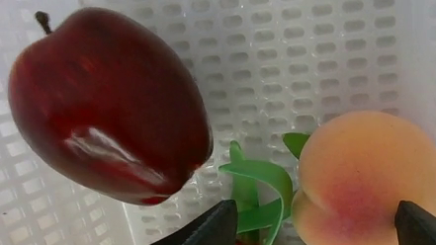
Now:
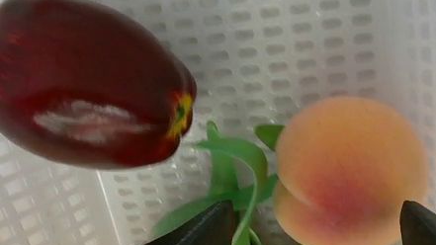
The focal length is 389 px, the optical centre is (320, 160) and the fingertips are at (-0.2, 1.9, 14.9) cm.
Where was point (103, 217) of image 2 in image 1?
[122, 231]
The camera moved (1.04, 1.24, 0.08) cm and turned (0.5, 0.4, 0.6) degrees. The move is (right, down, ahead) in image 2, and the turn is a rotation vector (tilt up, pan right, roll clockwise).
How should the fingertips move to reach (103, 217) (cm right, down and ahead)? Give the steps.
In image 1: (122, 231)
Lens distortion: small
With the camera's turn undone = (122, 231) rotated by (-0.5, -0.4, -0.6) degrees = (119, 237)
Shift in y = 237 - 217 = 20 px
Pixels from centre = 237 - 160 = 77 px
Depth = (focal length * move down - pixels from centre * move ahead) / shift = (389 * 1.24 - 77 * 0.08) / 20 = (482.36 - 6.16) / 20 = 476.2 / 20 = 23.8 cm
Right of the camera ~ -13.4 cm
Down from the camera ~ 3.6 cm
From the fingertips = (right, down, depth) - fingertips = (-13.4, 3.6, 23.8) - (-0.2, 1.9, 14.9) = (-13.2, 1.7, 8.9) cm
Between the fingers? no
